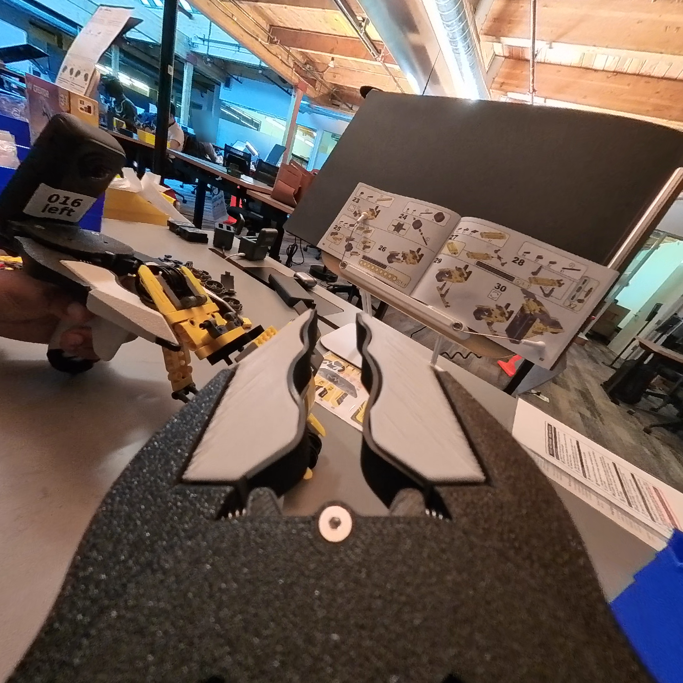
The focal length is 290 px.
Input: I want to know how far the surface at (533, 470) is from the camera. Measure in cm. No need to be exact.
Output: 7 centimetres.
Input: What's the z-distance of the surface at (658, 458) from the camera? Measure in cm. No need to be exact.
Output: 235 centimetres.
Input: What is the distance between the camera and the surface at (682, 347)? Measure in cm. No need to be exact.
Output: 340 centimetres.
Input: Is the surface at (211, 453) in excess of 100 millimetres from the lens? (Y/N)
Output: N.
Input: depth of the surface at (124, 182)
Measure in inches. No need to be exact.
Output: 27 inches.
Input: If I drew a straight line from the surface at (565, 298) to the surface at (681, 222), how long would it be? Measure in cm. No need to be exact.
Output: 711 centimetres.
